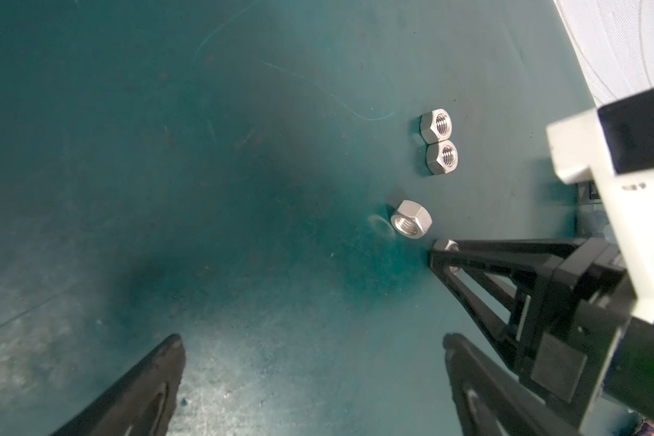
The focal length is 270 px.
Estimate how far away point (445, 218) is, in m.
0.220
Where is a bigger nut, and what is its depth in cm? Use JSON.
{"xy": [411, 218], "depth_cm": 17.3}
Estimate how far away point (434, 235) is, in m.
0.212
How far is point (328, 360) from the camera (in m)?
0.158
